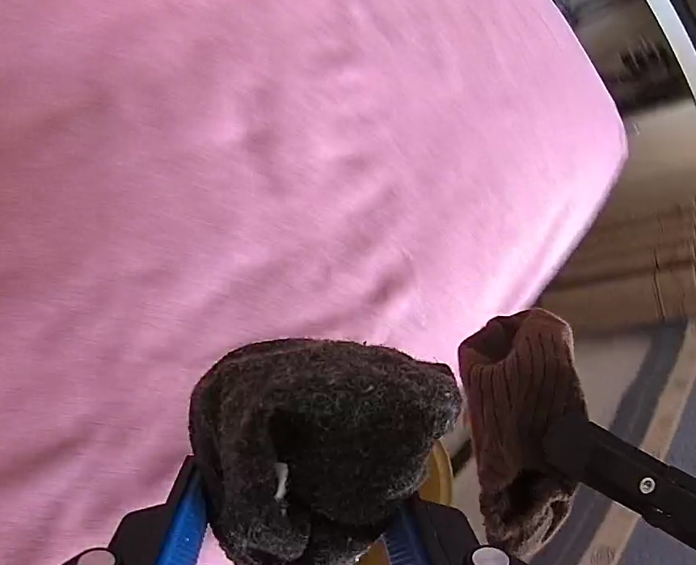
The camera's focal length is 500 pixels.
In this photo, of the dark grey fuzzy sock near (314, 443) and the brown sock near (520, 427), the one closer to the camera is the dark grey fuzzy sock.
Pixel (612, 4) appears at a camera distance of 1163 millimeters.
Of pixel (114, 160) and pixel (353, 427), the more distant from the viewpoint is pixel (114, 160).
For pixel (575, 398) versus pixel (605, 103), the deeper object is pixel (605, 103).
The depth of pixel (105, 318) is 209 millimeters.
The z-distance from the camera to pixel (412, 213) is 325 millimeters.
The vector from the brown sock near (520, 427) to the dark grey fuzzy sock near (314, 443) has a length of 115 millimeters.
